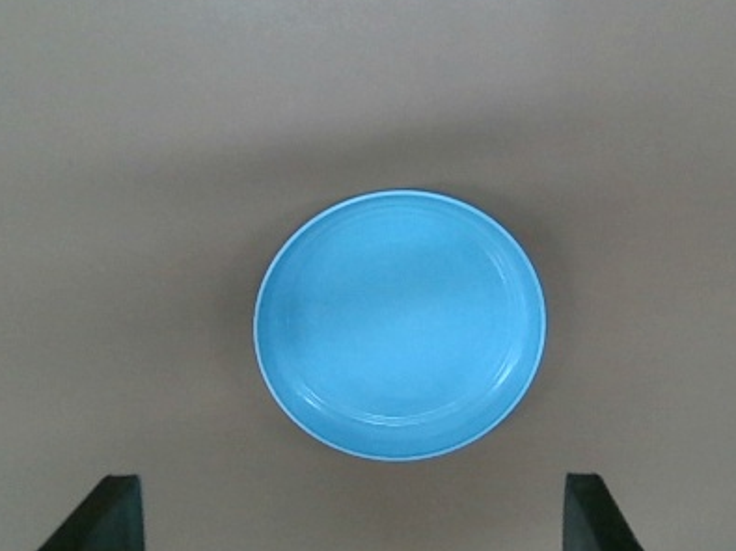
> What's the z-distance of the spot at pixel (x=587, y=244) from the camera, in m? No need to be exact. Reply in plain English.
Roughly 0.50 metres.
> Compare the depth of the spot at pixel (x=284, y=244) and the spot at pixel (x=328, y=512); which is closer to the camera? Reply in plain English.
Should be the spot at pixel (x=284, y=244).
> How far from the camera would you say the spot at pixel (x=185, y=36) is, in m? No need to be exact. Reply in plain English.
0.45 metres, roughly.
> how far is the spot at pixel (x=587, y=244) from the spot at pixel (x=10, y=216) in real life
Give it in m. No need to be exact. Reply in plain English.
Around 0.39 metres.
> From where this photo was taken, how far away is the spot at pixel (x=10, y=216), in m? No need to be exact. Reply in plain English.
About 0.49 metres from the camera.
> How far is the spot at pixel (x=284, y=244) away from the spot at pixel (x=185, y=36), in m? No need to be exact. Reply in plain English.
It's about 0.15 metres.
